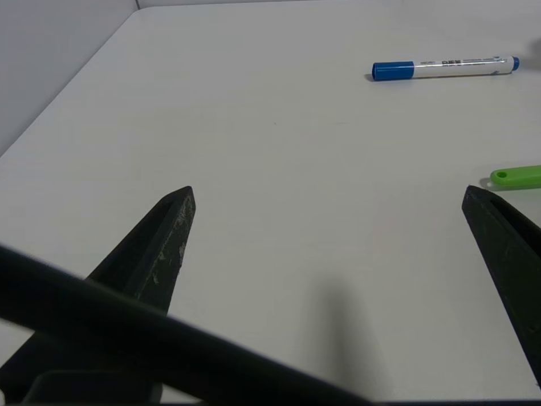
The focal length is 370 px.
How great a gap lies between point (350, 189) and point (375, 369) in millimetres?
121

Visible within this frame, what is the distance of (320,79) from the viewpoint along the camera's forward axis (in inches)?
14.34

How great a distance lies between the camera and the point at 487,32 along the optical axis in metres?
0.415

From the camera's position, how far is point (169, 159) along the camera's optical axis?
0.294 metres

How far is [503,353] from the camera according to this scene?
165 mm

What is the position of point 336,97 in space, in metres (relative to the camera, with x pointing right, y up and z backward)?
(0.062, 0.099, -0.339)

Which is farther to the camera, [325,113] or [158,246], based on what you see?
[325,113]

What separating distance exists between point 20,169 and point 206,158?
146mm

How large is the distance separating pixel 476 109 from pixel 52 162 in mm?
355

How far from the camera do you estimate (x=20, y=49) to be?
13.43 inches

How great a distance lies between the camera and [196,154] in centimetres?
29.5

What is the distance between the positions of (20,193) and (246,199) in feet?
0.549

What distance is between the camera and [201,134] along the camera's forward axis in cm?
31.4

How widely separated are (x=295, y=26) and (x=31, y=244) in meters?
0.383

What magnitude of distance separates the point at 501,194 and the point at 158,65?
0.363 metres

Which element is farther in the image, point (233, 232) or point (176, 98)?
point (176, 98)

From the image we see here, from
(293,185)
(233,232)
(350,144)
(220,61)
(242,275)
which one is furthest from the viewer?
(220,61)

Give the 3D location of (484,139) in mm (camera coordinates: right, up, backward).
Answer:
(169, 50, -276)

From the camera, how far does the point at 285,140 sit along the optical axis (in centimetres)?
29.8

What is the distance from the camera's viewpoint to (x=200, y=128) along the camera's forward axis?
1.050 feet

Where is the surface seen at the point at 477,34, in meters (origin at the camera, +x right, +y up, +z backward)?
(0.245, 0.199, -0.414)

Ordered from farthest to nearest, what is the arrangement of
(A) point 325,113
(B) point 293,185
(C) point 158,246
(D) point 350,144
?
(A) point 325,113 > (D) point 350,144 > (B) point 293,185 > (C) point 158,246
